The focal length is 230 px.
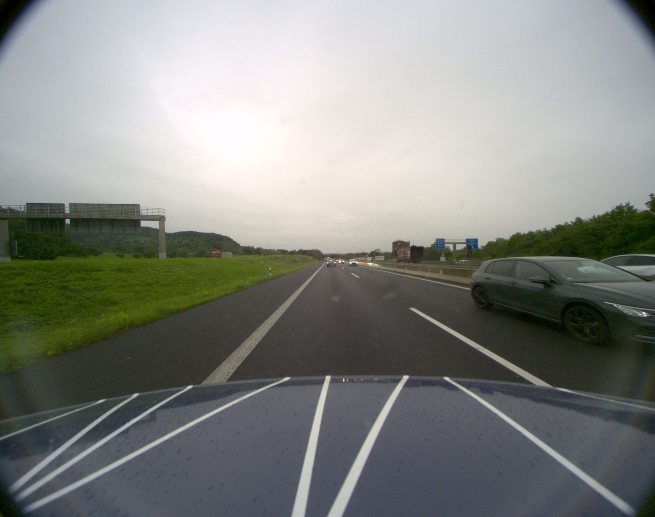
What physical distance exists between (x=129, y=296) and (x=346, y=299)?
972 centimetres

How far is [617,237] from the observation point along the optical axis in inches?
1661

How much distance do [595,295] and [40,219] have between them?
171ft

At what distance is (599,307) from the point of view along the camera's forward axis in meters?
4.09

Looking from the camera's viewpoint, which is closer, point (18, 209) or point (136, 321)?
point (136, 321)

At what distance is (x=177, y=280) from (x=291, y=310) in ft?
36.8

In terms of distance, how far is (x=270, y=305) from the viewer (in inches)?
335

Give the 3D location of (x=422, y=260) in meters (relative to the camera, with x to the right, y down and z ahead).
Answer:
(17.41, -0.12, 42.61)

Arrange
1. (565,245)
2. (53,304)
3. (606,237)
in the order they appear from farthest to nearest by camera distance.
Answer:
1. (565,245)
2. (606,237)
3. (53,304)

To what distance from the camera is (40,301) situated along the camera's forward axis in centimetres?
791

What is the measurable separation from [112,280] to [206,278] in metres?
6.09

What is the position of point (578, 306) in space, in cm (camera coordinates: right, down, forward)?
(455, 82, 420)

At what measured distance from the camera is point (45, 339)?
18.0 ft

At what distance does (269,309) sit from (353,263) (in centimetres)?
4218

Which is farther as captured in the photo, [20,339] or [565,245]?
[565,245]

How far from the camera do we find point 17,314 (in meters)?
6.84

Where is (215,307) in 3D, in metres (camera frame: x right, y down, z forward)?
(-4.22, 1.72, 8.58)

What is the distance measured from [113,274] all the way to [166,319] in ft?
29.6

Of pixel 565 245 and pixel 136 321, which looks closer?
pixel 136 321

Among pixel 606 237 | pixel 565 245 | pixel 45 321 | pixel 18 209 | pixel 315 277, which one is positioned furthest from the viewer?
pixel 565 245

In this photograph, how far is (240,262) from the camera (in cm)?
3303

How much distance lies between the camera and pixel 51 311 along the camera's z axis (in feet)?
24.4

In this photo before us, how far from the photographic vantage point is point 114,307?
29.8 ft
